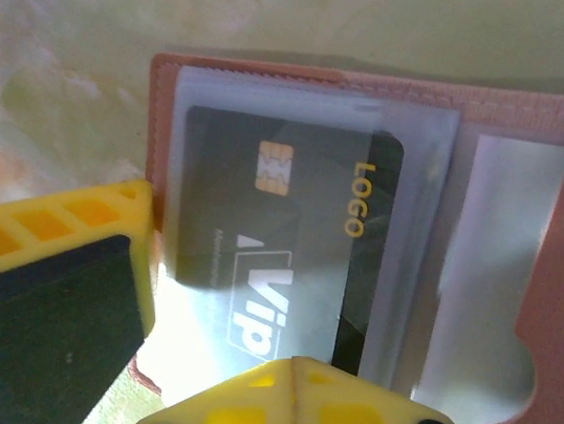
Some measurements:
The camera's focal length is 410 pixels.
Please determine how far apart the surface at [477, 56] and the surface at [301, 186] are.
(1) 1.7 inches
(2) 1.1 inches
Answer:
1
I'd like to know the distance between the surface at [423, 8] and the surface at [88, 179].
(1) 4.5 inches
(2) 0.9 inches
(3) 2.7 inches
(4) 1.5 inches
Answer:
1
Has the surface at [301, 186] got more than 8 inches of space between it and the camera?
(1) No
(2) Yes
Answer:
1
How far off is the surface at [60, 401] from whoever took this picture?
(1) 7.0 inches
(2) 3.3 inches
(3) 15.0 inches
Answer:
2
